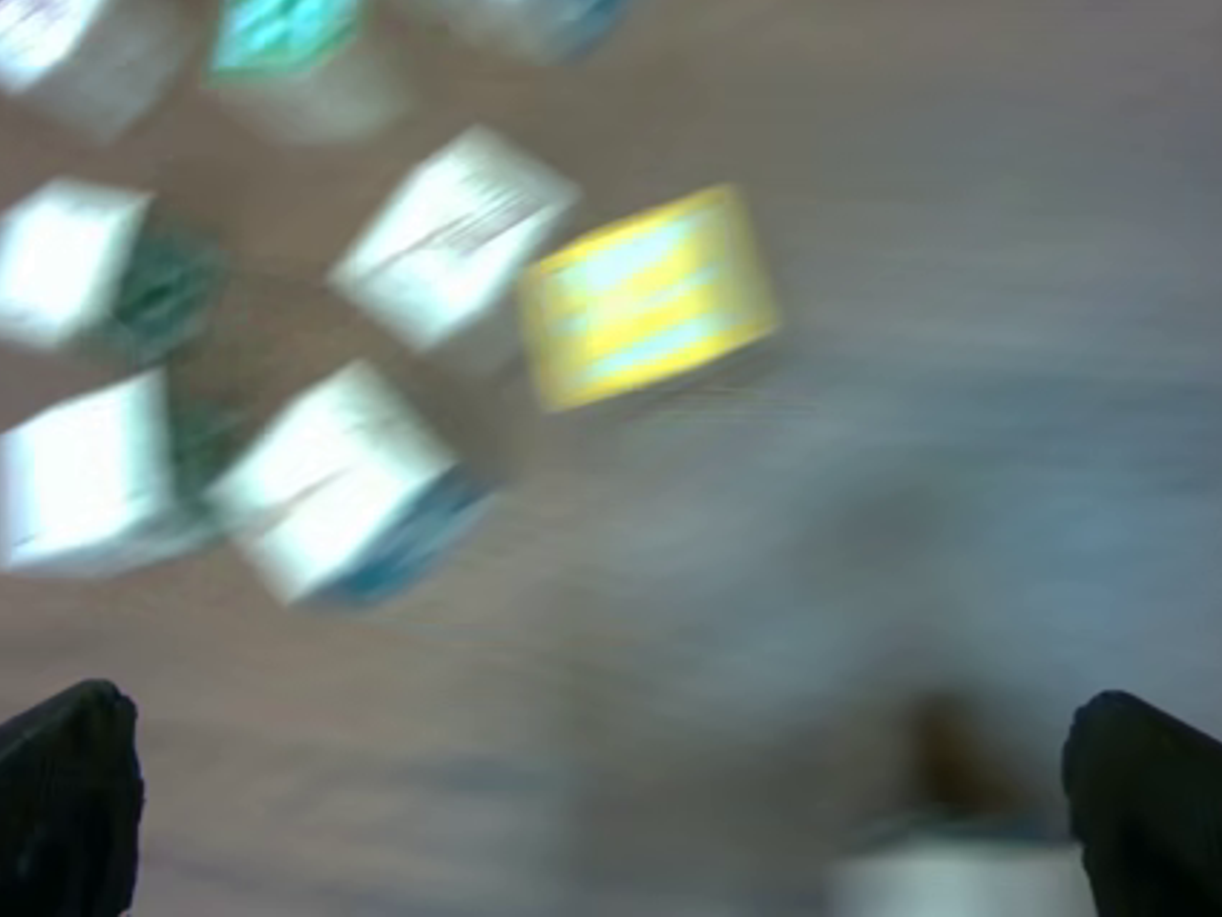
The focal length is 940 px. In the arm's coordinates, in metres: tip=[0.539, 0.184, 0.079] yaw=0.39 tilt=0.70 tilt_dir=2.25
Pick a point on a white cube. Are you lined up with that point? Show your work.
White cube: pixel (349, 498)
Where the gripper would land if lowered straight down: (731, 685)
Offset right in the image: about -0.065 m
Offset up in the image: about 0.033 m
Image right, in the arm's axes = (cos(yaw), sin(yaw)) = (cos(0.39), sin(0.39)) = (0.925, 0.380)
Image up, in the arm's axes = (-sin(yaw), cos(yaw)) = (-0.380, 0.925)
Move = offset right * image right + offset up * image up = -0.065 * (0.925, 0.380) + 0.033 * (-0.380, 0.925) = (-0.073, 0.006) m
Target = tip + move = (0.539, 0.184) + (-0.073, 0.006) = (0.466, 0.190) m
Length of the move = sqrt((-0.073)^2 + 0.006^2) = 0.073 m
Lined up (within 0.02 m)? 0.073 >= 0.02, so no
